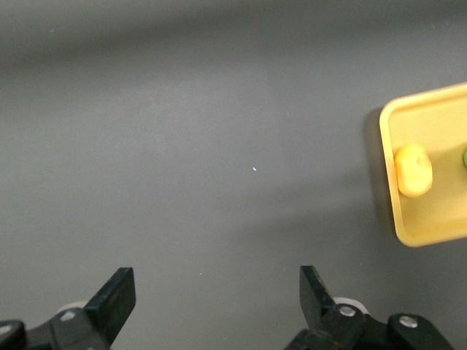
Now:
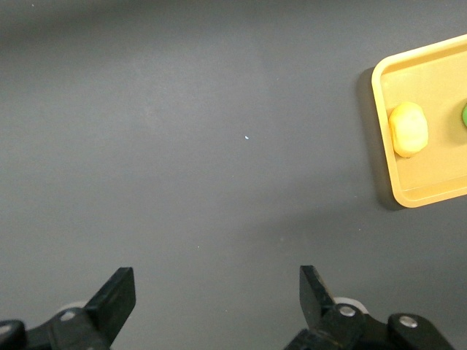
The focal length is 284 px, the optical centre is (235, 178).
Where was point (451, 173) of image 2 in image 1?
[452, 214]
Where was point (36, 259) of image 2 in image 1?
[36, 279]
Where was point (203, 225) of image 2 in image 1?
[207, 253]
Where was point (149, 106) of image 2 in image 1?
[160, 133]
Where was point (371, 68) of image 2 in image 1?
[379, 108]
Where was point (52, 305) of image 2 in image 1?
hidden
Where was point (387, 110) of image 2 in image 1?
[393, 149]
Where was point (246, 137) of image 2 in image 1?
[254, 168]
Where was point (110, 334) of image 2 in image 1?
on the gripper
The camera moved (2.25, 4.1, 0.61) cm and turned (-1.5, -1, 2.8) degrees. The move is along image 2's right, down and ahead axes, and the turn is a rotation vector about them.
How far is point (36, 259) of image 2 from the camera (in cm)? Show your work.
Same point in image 1: (36, 279)
Lens distortion: small
Without the rotation = (36, 279) rotated by (1.5, 1, -2.8) degrees = (50, 279)
Disparity in y = 279 - 259 = 20 px
Pixels from centre = 279 - 178 = 101 px
Depth = (focal length × move down - pixels from centre × move ahead) / disparity = (284 × 4.1 - 101 × 0.61) / 20 = (1164.4 - 61.61) / 20 = 1102.79 / 20 = 55.1 cm
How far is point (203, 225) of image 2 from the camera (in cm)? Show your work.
Same point in image 1: (207, 253)
Lens distortion: small
Without the rotation = (207, 253) rotated by (1.5, 1, -2.8) degrees = (216, 246)
Disparity in y = 246 - 225 = 21 px
Pixels from centre = 246 - 178 = 68 px
Depth = (focal length × move down - pixels from centre × move ahead) / disparity = (284 × 4.1 - 68 × 0.61) / 21 = (1164.4 - 41.48) / 21 = 1122.92 / 21 = 53.5 cm
